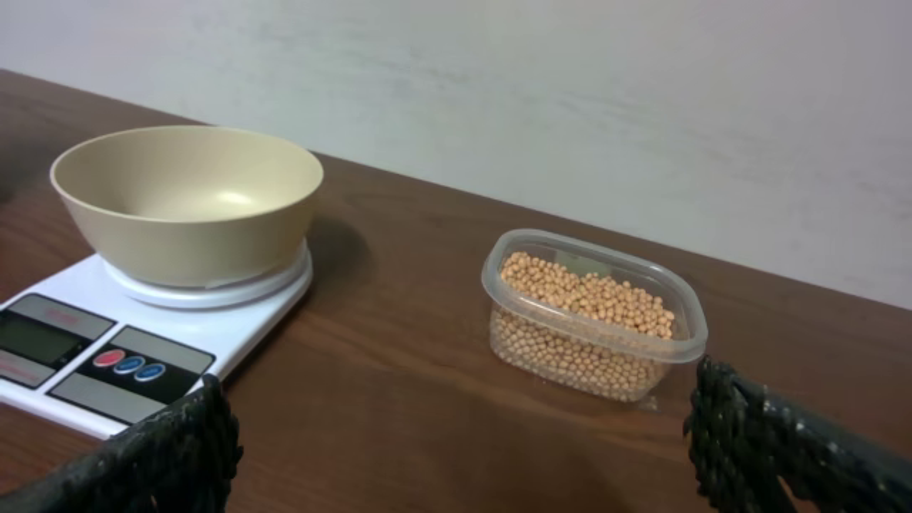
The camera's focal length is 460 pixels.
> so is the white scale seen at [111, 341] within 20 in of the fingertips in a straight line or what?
yes
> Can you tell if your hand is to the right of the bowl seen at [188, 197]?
yes
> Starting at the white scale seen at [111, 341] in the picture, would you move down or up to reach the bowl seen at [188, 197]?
up
